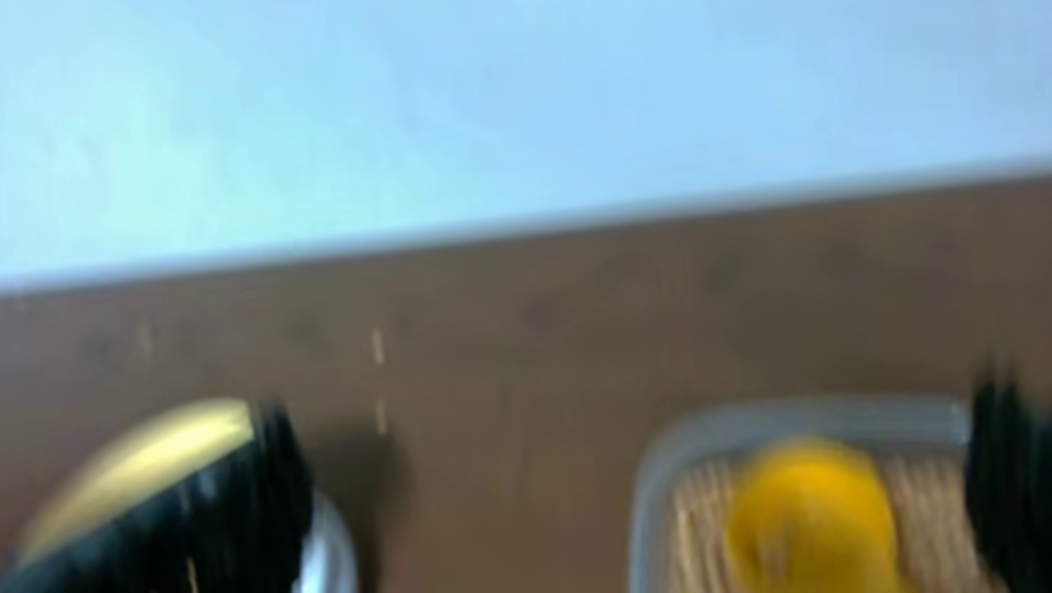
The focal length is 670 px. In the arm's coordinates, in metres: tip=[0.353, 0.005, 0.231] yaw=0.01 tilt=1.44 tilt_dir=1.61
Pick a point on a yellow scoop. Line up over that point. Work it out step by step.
Yellow scoop: at (811, 520)
Where the gripper would land: below the image
Error right in the image ≈ 0.046 m
Error up in the image ≈ 0.095 m
Image right, in the arm's axes = (cos(yaw), sin(yaw)) = (cos(0.01), sin(0.01)) = (1.000, 0.010)
Image up, in the arm's axes = (-sin(yaw), cos(yaw)) = (-0.010, 1.000)
Move = error right × image right + error up × image up = 0.046 × (1.000, 0.010) + 0.095 × (-0.010, 1.000) = (0.045, 0.095) m
Target = tip + move = (0.353, 0.005) + (0.045, 0.095) = (0.398, 0.100) m
Length of the move = √(0.045² + 0.095²) = 0.105 m
Lined up to begin with (within 0.02 m)? 0.105 ≥ 0.02, so no
